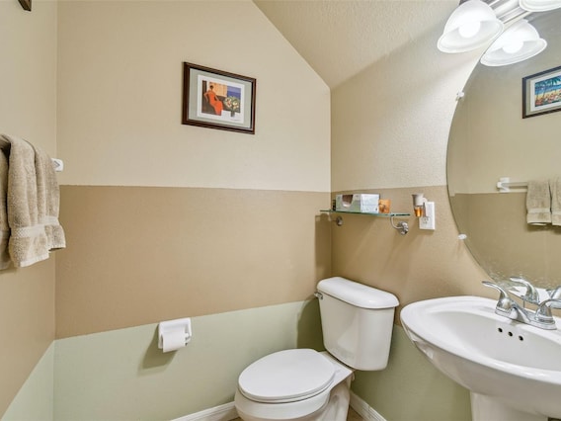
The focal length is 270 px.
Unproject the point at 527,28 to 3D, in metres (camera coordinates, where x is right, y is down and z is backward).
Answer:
(0.90, -0.66, -0.99)

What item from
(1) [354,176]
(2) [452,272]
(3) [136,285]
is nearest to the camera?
(2) [452,272]

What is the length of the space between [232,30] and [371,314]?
1812 millimetres

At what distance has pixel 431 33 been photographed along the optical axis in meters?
1.29

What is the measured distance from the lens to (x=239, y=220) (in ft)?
5.48

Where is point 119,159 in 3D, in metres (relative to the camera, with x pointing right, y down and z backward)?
(-0.83, -0.26, -1.40)

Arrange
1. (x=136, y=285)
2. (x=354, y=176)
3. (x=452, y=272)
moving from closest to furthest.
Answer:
(x=452, y=272), (x=136, y=285), (x=354, y=176)

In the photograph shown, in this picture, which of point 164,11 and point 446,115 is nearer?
point 446,115

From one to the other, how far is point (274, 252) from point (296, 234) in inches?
7.9

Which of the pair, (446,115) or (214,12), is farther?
(214,12)

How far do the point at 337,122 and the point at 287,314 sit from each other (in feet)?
4.43

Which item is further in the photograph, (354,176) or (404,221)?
(354,176)

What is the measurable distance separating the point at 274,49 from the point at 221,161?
0.83m

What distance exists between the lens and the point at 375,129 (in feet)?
5.20

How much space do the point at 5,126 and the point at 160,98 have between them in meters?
0.77

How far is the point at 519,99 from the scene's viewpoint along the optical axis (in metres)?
1.02

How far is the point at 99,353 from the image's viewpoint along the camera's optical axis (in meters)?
1.37

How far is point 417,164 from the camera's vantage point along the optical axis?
1.36 meters

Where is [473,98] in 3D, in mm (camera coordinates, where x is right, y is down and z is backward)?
(816, -473, -1146)

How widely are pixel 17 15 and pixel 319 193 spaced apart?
1.61 meters

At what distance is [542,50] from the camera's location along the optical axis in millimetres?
958

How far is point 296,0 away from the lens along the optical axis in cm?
155

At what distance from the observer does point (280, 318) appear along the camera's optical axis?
1783 millimetres
